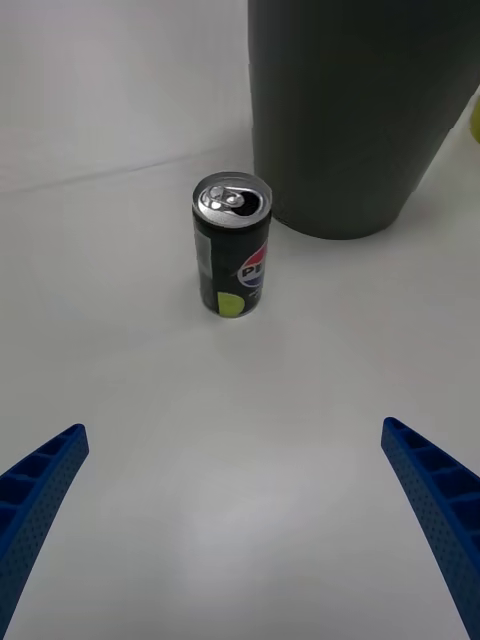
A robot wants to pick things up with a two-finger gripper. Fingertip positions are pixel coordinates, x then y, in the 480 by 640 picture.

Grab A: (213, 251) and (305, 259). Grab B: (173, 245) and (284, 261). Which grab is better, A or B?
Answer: B

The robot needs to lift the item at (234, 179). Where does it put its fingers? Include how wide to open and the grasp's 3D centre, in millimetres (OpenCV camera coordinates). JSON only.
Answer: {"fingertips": [[180, 233], [283, 233]], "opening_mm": 73, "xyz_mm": [-5, -63, 279]}

